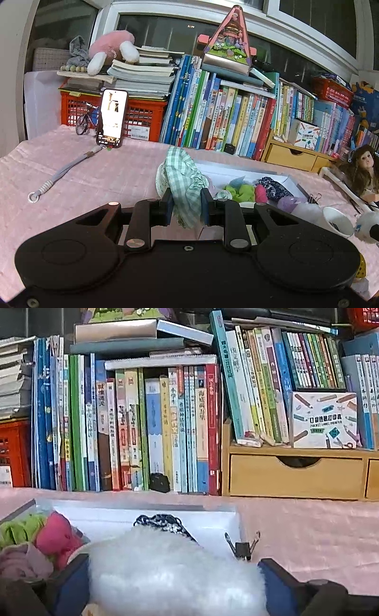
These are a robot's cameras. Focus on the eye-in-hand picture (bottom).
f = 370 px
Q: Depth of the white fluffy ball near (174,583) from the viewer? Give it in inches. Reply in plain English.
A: Its depth is about 4.5 inches.
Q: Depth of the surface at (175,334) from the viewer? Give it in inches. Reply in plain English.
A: Its depth is about 24.9 inches.
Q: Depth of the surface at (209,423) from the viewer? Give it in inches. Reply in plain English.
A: Its depth is about 26.1 inches.
